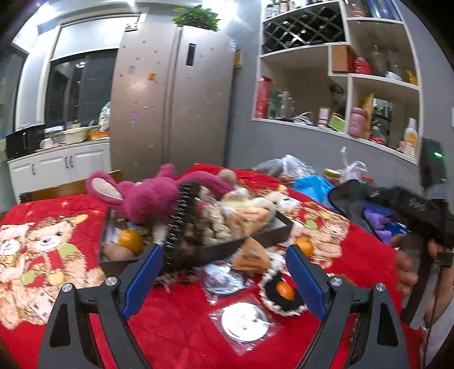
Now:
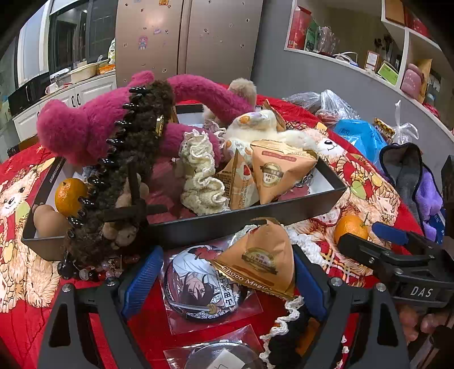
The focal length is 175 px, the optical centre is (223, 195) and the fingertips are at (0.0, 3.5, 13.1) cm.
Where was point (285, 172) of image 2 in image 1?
[255, 220]
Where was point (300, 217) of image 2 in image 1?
[268, 243]
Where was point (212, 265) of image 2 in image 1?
[226, 268]
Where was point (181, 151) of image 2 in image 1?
[202, 215]
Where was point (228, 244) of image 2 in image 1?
[231, 258]
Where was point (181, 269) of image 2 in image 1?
[210, 272]
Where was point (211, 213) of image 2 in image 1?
[224, 241]
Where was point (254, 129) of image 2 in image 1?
[236, 200]
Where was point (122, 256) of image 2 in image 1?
[175, 271]
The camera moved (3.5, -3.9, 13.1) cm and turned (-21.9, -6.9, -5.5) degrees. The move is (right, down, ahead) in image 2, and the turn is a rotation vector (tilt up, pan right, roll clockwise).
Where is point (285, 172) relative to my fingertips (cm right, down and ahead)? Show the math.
In image 1: (255, 220)
Lens distortion: too large to triangulate
Estimated depth: about 12.2 cm
Right of the camera: about 4.5 cm
Down from the camera: about -1.7 cm
From the fingertips = (right, down, depth) - fingertips = (4.5, -1.7, 12.2) - (0.0, 3.5, 13.1) = (4.5, -5.2, -0.9) cm
Between the fingers? no
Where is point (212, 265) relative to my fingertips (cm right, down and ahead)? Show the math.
In image 1: (226, 268)
Lens distortion: small
Corrected for the turn = (226, 268) rotated by (21.9, 6.9, 5.5) degrees = (243, 198)
Disparity in y = 198 - 265 = -67 px
Pixels from centre = 198 - 195 = 3 px
Depth = (focal length * move down - pixels from centre * move ahead) / disparity = (175 * (-3.9) - 3 * 13.1) / (-67) = (-682.5 - 39.3) / (-67) = -721.8 / (-67) = 10.8 cm
Right of the camera: about -0.7 cm
Down from the camera: about 4.6 cm
From the fingertips = (right, down, depth) - fingertips = (-0.7, 4.6, 10.8) - (0.0, 3.5, 13.1) = (-0.7, 1.1, -2.3) cm
Between the fingers? yes
